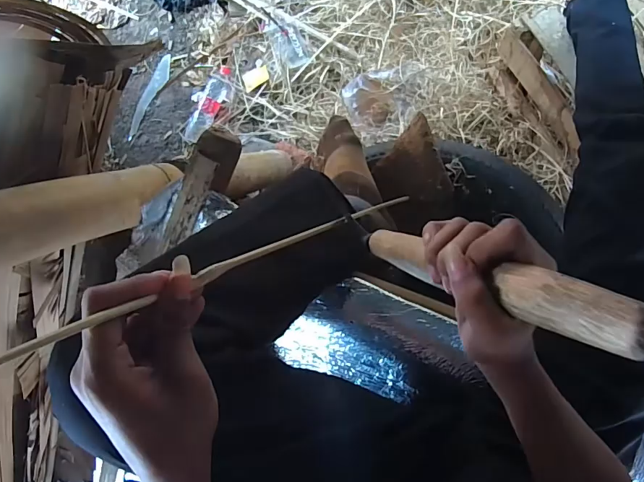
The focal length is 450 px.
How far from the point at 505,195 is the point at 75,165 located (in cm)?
61.3

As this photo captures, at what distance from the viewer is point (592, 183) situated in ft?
1.443

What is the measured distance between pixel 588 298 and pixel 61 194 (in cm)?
47.6

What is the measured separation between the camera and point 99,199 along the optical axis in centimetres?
45.5

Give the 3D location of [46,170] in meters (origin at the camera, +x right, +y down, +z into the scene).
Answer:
(-0.333, -0.094, 0.460)

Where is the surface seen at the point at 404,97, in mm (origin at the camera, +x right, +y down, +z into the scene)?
(173, -313, 913)

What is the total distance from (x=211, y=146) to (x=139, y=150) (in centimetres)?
81.8

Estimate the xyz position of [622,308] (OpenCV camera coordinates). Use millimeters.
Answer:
(143, 29, 175)

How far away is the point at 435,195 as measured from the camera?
2.049 feet

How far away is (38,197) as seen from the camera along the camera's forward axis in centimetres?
38.7

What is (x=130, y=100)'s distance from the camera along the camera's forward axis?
1254 mm

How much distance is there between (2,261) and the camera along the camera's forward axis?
0.362m

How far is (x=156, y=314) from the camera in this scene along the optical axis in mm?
219

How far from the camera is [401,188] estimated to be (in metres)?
0.628

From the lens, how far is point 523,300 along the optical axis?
0.226 m
